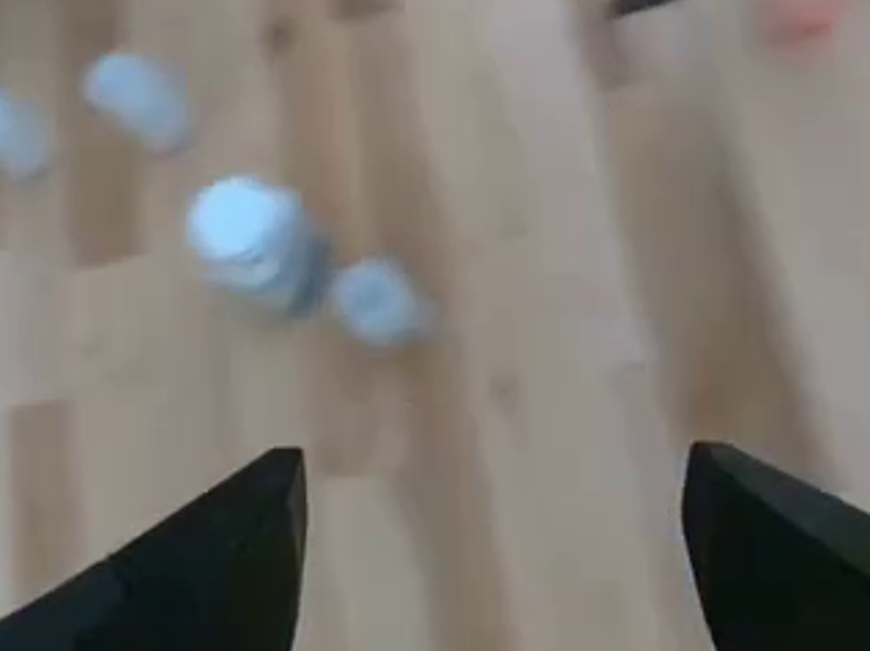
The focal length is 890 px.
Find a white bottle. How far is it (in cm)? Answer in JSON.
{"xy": [255, 242], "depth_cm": 40.4}
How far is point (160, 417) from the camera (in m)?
0.482
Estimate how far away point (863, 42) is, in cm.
30.6
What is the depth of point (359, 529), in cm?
44.7
